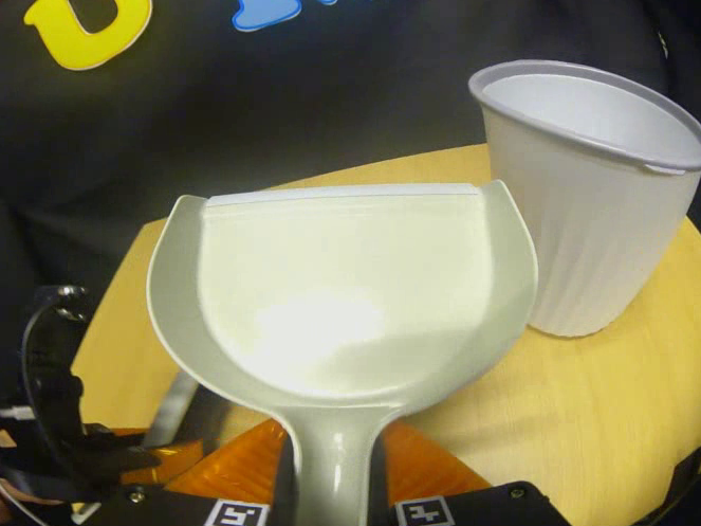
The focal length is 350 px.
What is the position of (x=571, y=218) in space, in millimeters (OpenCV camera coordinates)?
(150, -35, 193)

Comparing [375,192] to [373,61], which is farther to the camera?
[373,61]

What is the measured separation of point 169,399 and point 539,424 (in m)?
0.361

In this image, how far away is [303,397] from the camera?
5.91 inches

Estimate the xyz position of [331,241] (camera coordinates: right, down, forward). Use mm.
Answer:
(-10, -13, 183)

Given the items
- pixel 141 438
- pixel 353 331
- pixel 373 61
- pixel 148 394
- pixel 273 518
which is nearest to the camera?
pixel 273 518

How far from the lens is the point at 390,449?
10.7 centimetres

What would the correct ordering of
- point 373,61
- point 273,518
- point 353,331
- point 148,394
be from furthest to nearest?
point 373,61 → point 148,394 → point 353,331 → point 273,518

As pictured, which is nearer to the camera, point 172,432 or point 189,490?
point 189,490

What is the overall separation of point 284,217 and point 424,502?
0.554 ft

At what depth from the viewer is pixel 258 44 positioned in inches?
17.51

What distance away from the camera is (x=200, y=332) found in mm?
161

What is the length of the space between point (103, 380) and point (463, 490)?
531 millimetres

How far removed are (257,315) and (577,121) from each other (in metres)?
0.365

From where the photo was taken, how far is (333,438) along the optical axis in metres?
0.111

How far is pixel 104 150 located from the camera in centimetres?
53.2

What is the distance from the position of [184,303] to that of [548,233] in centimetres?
24.4

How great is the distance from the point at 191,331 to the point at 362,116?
54.2 centimetres

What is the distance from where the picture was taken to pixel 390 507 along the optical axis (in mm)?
71

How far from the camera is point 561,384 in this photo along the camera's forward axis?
0.869 feet

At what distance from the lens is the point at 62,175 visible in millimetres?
519

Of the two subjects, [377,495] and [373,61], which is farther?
[373,61]

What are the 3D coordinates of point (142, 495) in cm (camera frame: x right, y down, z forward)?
(-5.7, 7.3, 5.8)
